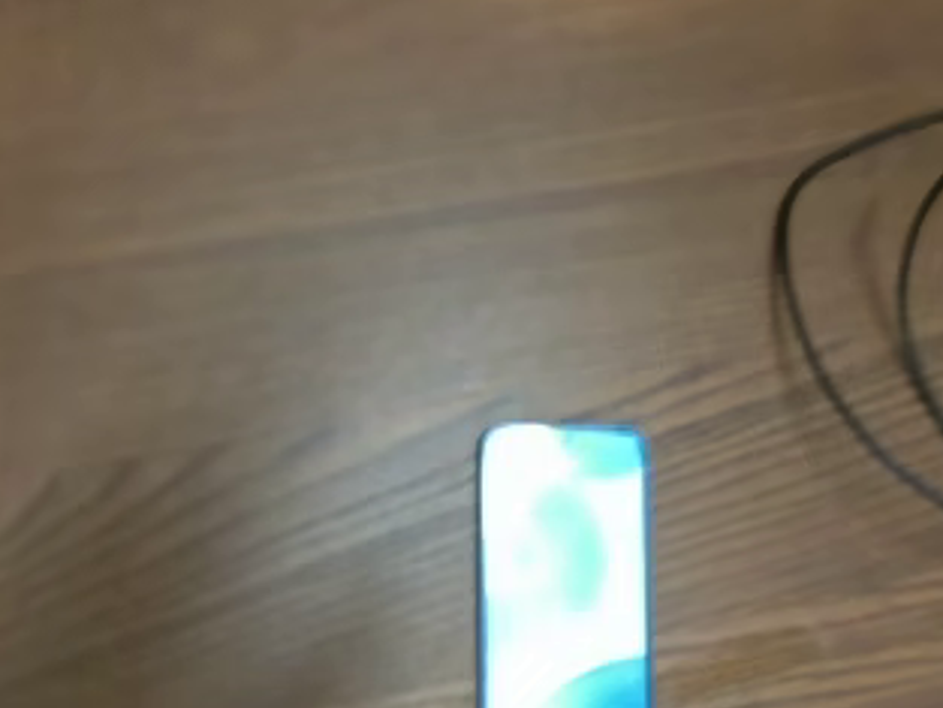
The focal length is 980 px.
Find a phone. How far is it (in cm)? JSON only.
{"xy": [561, 474], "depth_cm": 43.8}
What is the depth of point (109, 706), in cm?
40.2
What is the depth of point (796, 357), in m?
0.474
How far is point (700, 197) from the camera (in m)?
0.478
